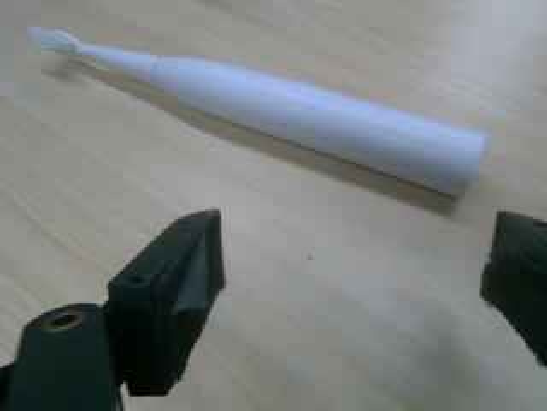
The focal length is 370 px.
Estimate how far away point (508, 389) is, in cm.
11.6
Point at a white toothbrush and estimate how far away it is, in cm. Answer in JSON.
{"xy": [400, 142], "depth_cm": 14.3}
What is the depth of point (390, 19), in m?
0.214
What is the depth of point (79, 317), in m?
0.061
